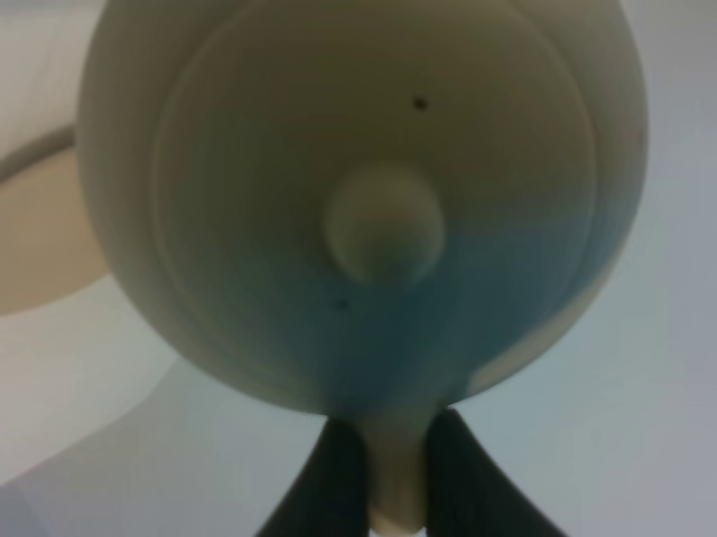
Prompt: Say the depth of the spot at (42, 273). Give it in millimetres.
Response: 273 millimetres.

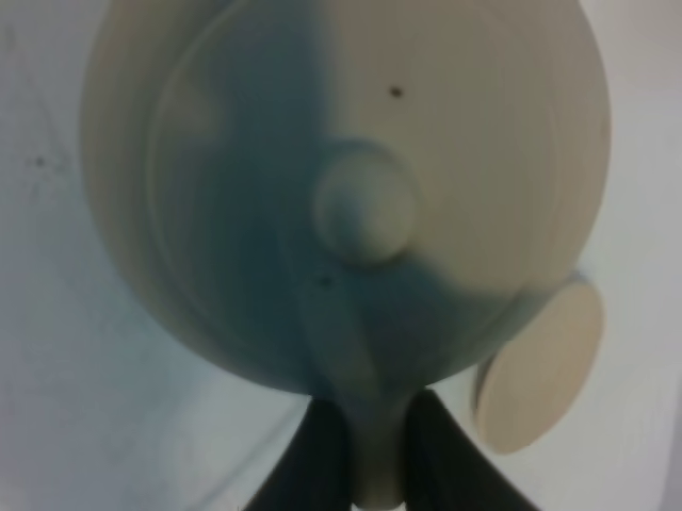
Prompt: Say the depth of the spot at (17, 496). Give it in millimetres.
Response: 207 millimetres.

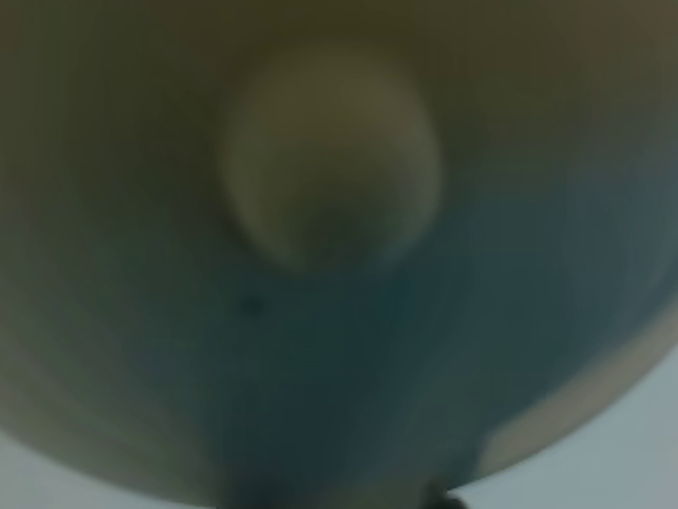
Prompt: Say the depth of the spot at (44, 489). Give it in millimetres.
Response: 612 millimetres.

